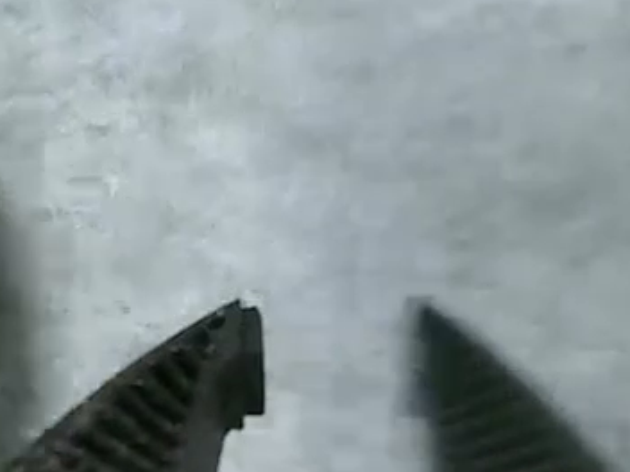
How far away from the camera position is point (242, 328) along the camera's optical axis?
129mm

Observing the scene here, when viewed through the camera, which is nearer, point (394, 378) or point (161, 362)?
point (161, 362)

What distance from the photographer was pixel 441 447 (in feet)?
0.335

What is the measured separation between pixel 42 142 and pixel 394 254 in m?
0.081

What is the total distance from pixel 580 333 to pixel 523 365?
0.047 feet

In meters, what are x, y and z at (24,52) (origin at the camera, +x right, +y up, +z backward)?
(-0.064, 0.040, -0.179)

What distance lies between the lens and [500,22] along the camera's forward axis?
17.5 centimetres

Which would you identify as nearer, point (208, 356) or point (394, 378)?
point (208, 356)

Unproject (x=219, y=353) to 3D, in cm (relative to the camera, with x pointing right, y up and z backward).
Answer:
(-1.4, -1.7, -12.1)

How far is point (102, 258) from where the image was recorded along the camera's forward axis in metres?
0.177

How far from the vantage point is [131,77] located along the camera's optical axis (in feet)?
0.581

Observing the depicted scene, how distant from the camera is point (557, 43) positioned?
0.176 m

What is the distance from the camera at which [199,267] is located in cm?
17.6

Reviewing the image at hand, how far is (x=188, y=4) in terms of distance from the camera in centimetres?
17.6

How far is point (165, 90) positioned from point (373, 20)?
0.048m

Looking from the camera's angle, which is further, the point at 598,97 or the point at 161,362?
the point at 598,97

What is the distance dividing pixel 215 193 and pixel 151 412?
0.250 ft

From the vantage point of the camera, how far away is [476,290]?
0.175 metres

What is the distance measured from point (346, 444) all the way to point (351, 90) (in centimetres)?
7.6

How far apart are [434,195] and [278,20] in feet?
0.167

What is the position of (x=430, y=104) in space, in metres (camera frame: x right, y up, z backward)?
(0.025, 0.028, -0.175)
